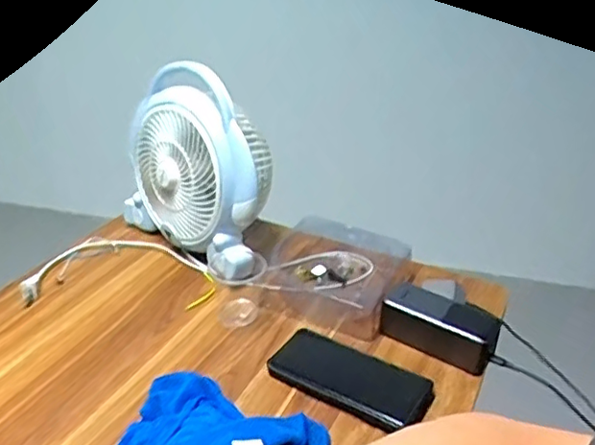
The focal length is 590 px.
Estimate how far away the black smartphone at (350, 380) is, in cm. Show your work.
Opposite edges: (278, 349), (425, 414)
True size parallel to the image plane: about 17.7 cm
Size in pixels = sqrt((425 - 278)^2 + (414 - 349)^2) = 161 px
Depth = focal length * true size / size in pixels = 590 * 17.7 / 161 = 64.9 cm
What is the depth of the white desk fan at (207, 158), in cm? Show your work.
Opposite edges: (213, 71), (214, 272)
True size parallel to the image plane: about 29.2 cm
Size in pixels = sqrt((214 - 213)^2 + (272 - 71)^2) = 201 px
Depth = focal length * true size / size in pixels = 590 * 29.2 / 201 = 85.7 cm
